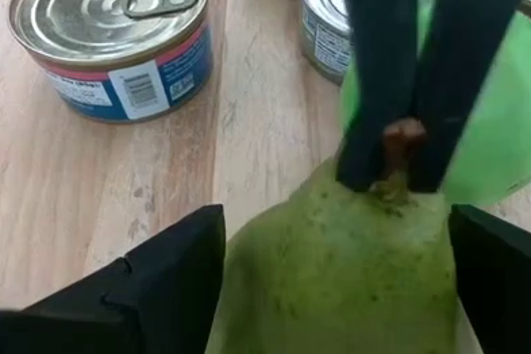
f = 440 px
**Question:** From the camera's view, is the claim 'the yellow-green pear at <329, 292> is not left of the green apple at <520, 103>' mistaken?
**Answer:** Yes.

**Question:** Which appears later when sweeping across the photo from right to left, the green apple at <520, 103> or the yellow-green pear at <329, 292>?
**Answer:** The yellow-green pear.

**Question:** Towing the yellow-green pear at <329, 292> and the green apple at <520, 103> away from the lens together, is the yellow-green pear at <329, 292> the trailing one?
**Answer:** Yes.

